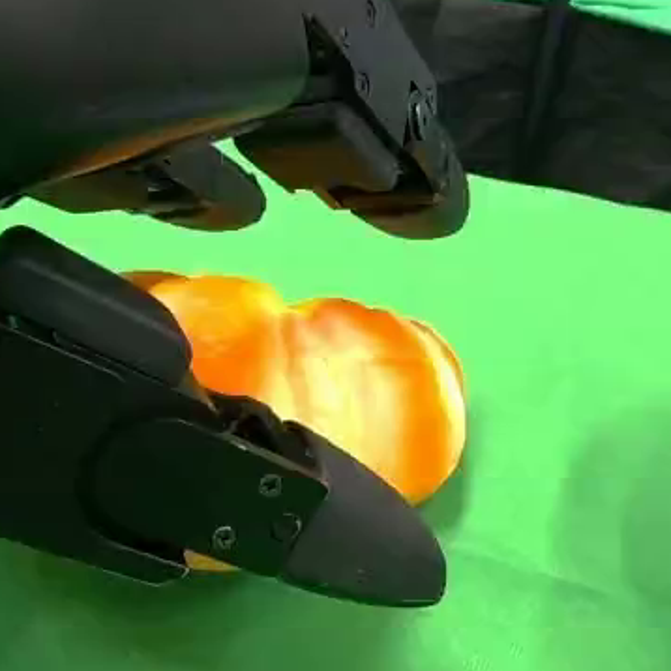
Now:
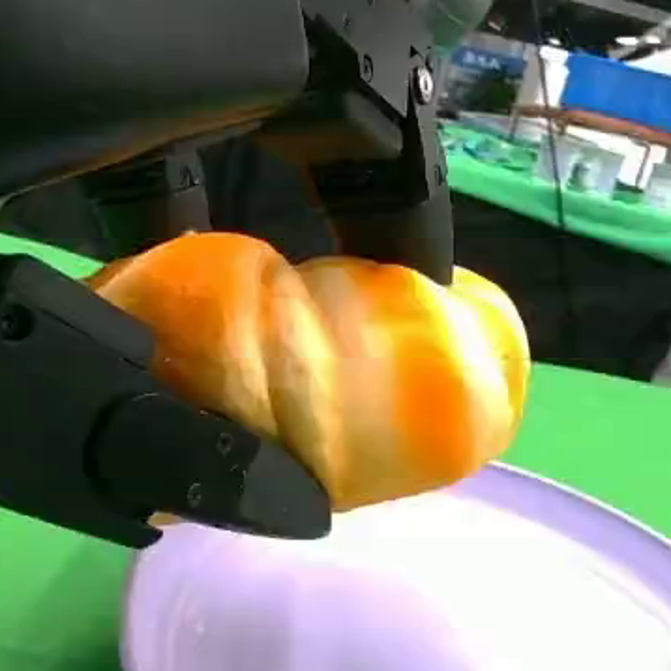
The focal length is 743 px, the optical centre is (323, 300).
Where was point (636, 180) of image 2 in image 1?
out of view
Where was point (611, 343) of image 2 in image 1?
out of view
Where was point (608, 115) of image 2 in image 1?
out of view
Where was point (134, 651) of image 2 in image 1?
out of view
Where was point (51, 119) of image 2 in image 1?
on the gripper
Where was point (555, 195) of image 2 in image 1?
out of view
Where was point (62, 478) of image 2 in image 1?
on the gripper
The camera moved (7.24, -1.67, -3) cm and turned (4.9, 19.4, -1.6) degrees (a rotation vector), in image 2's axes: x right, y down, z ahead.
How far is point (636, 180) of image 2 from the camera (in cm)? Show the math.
Match in image 1: out of view, so can't triangulate
Depth ≈ 98.4 cm
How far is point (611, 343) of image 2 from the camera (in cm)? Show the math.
Match in image 1: out of view, so can't triangulate
Depth ≈ 95.4 cm
